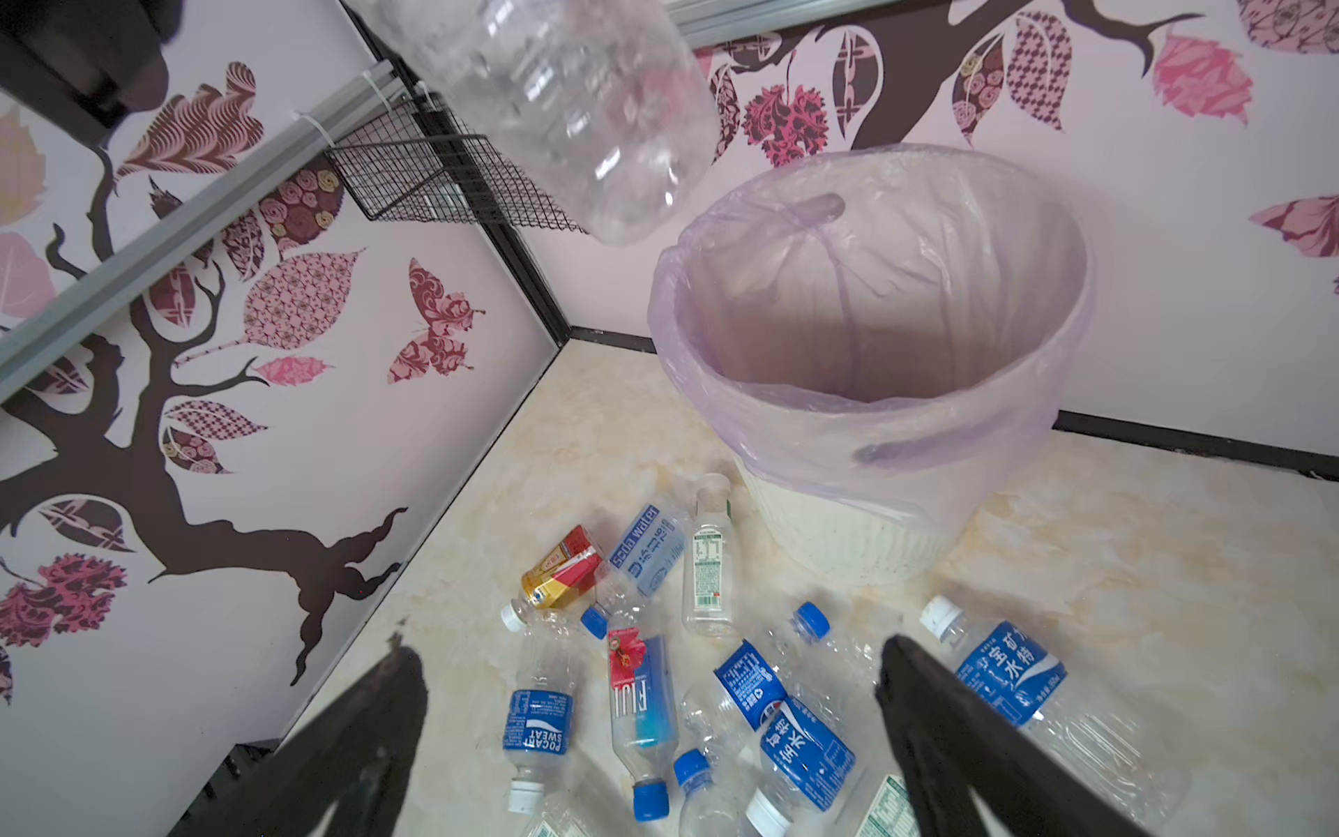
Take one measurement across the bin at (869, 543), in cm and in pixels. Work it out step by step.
Actual size ~ 29.1 cm
Edges: (786, 164), (999, 490)
Size in the image = sqrt((999 - 786)**2 + (490 - 164)**2) = 389 px
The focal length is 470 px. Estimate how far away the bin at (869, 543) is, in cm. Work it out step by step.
Distance = focal length * actual size / size in the image = 470 * 29.1 / 389 = 35.2 cm
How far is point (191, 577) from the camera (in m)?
0.544
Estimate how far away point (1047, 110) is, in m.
0.367
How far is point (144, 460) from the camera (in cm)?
49.5
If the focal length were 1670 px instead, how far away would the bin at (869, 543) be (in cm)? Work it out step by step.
Distance = focal length * actual size / size in the image = 1670 * 29.1 / 389 = 124.9 cm
